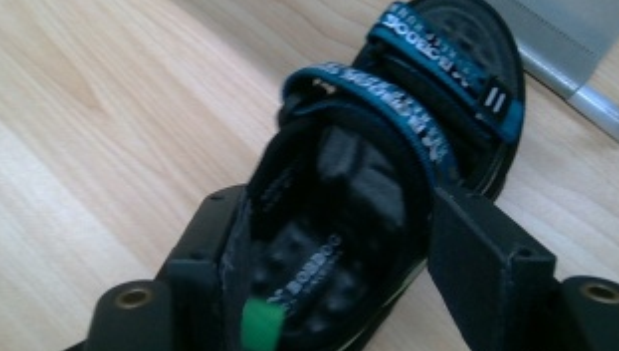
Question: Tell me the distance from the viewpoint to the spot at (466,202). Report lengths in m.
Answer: approx. 0.092m

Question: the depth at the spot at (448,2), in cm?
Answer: approx. 17.5cm

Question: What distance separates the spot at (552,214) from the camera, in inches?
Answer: approx. 8.0in

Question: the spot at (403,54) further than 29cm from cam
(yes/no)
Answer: no

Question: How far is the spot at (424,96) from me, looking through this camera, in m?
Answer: approx. 0.159m

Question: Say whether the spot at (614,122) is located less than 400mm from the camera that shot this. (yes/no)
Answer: yes

